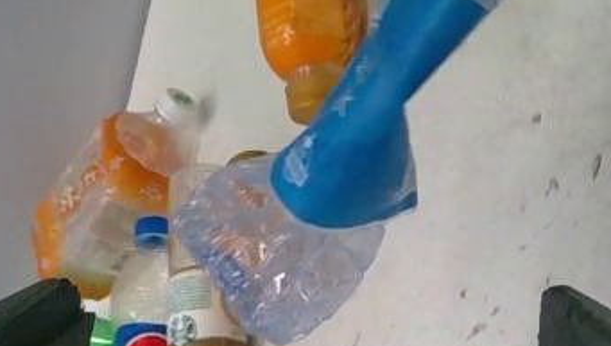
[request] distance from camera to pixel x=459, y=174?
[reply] approx. 408mm
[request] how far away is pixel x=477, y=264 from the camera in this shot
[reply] approx. 384mm
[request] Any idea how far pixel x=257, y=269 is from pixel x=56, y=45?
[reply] approx. 616mm
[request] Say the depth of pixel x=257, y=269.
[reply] approx. 199mm
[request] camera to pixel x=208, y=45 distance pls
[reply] approx. 677mm
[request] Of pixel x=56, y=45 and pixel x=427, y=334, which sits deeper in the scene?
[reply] pixel x=56, y=45
